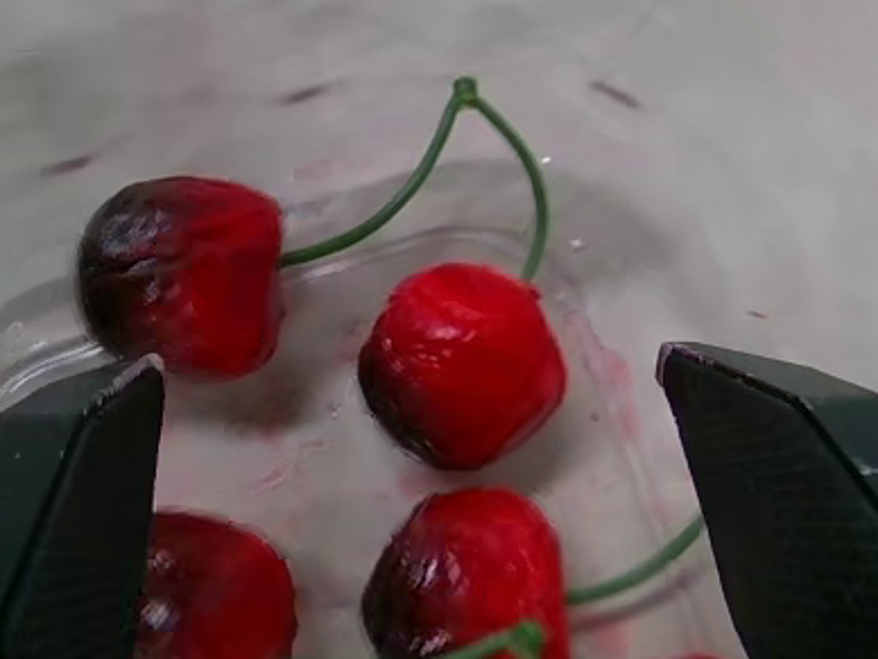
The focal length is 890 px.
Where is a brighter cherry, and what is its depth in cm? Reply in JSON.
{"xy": [460, 363], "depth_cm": 12.8}
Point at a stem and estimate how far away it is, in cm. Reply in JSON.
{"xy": [632, 578], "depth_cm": 14.2}
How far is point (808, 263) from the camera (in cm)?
14.7
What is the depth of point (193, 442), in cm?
14.7
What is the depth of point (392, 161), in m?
0.154
